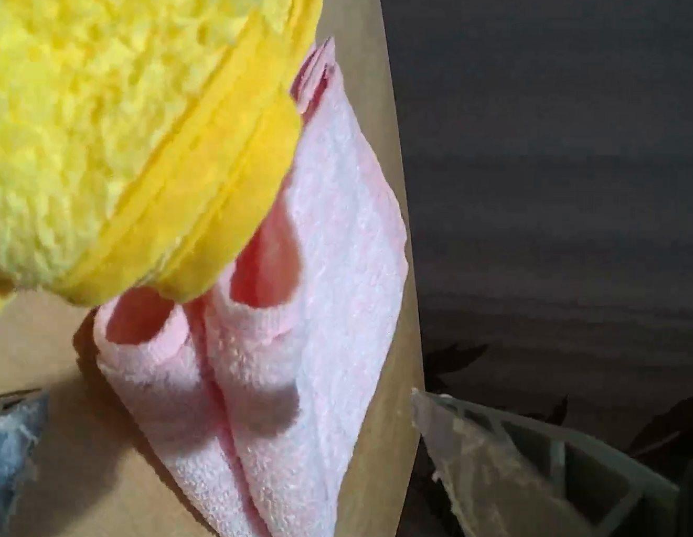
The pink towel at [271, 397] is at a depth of 13.4 cm.
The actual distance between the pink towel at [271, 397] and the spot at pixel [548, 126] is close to 93.5 cm.
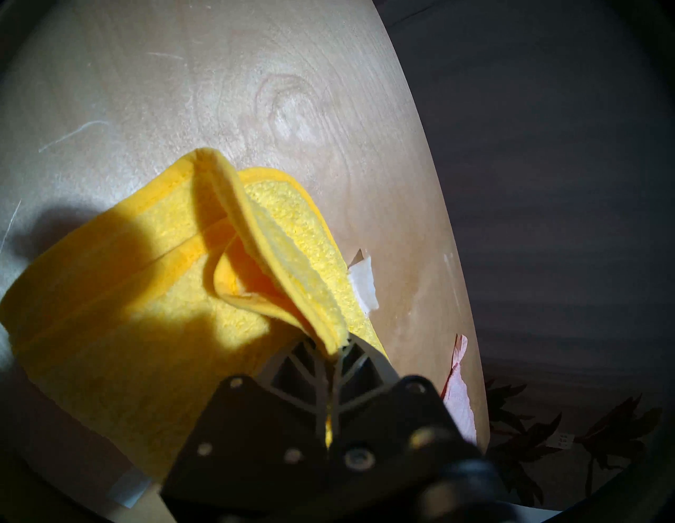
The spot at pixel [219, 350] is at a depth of 10.3 cm.
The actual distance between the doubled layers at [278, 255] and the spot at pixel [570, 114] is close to 83.5 cm.
